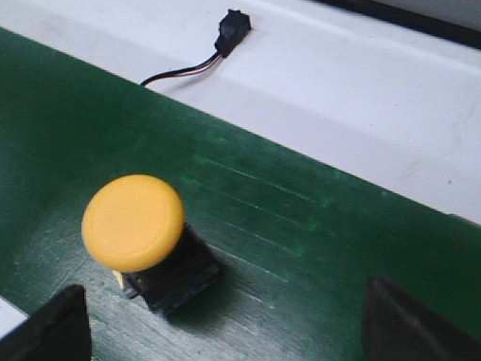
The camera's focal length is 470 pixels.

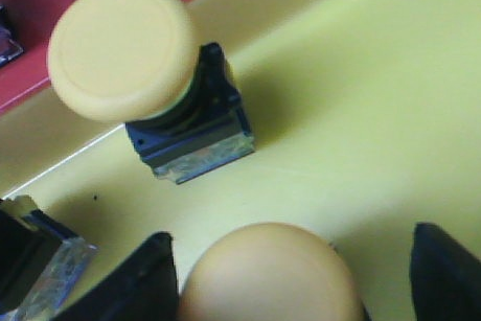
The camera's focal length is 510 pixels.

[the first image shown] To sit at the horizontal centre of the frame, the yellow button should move right.
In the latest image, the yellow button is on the left.
